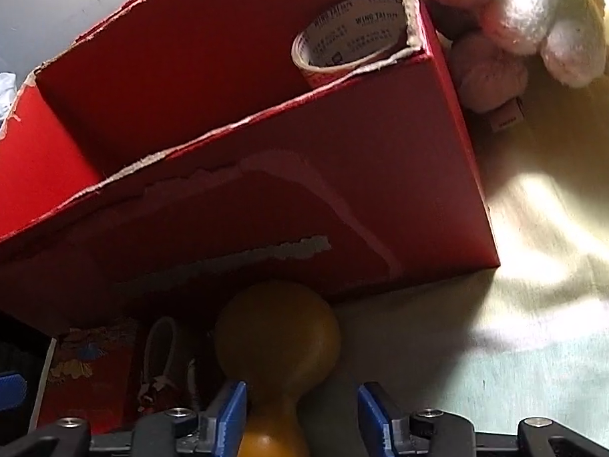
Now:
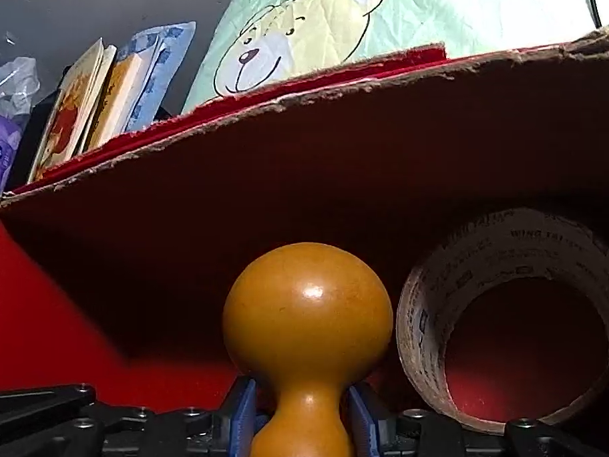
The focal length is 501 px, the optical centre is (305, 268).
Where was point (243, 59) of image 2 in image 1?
hidden
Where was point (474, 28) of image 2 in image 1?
out of view
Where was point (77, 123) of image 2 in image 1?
hidden
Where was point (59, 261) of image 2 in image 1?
[72, 121]
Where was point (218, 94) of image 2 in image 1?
hidden
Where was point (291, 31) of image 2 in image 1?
hidden
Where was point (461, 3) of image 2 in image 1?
out of view
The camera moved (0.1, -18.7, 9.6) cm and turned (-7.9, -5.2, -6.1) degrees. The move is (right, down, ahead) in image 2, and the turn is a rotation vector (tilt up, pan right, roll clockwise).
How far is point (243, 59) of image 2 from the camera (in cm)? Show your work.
In image 1: hidden, so can't triangulate
Estimated depth ≈ 40.6 cm
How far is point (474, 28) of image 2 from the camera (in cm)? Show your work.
In image 1: out of view, so can't triangulate
Estimated depth ≈ 29.4 cm
